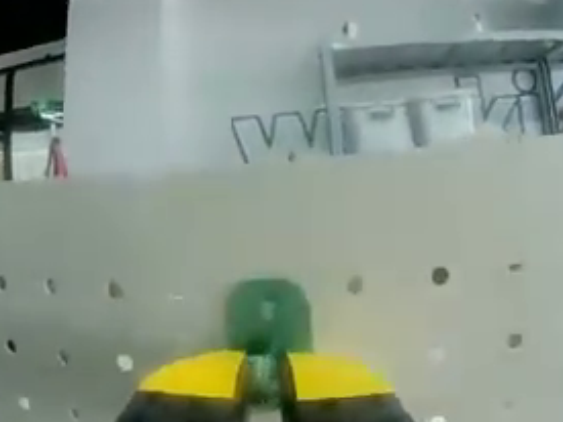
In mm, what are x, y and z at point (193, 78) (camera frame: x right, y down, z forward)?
(-573, -854, 2691)

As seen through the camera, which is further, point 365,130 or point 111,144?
point 111,144

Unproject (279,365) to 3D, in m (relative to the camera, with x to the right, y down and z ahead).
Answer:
(0.000, 0.045, 0.120)

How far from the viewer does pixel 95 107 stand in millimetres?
2544

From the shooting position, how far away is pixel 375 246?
0.402 ft

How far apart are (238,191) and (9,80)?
14.316ft

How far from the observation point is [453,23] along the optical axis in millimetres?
2500

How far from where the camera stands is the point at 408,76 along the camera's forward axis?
97.68 inches

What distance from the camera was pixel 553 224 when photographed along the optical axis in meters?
0.117

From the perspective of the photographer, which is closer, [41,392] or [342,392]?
[342,392]

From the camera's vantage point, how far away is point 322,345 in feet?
0.411

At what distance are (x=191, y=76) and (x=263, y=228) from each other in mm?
2773

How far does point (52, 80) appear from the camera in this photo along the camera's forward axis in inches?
132.89

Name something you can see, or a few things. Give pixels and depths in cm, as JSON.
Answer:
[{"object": "green hook", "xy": [269, 316], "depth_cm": 12.5}, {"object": "white pegboard", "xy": [559, 320], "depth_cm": 11.8}]

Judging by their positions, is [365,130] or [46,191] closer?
[46,191]

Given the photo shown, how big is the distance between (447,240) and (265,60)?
2707 millimetres

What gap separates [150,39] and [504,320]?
2.774 meters

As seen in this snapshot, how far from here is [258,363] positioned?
0.120m
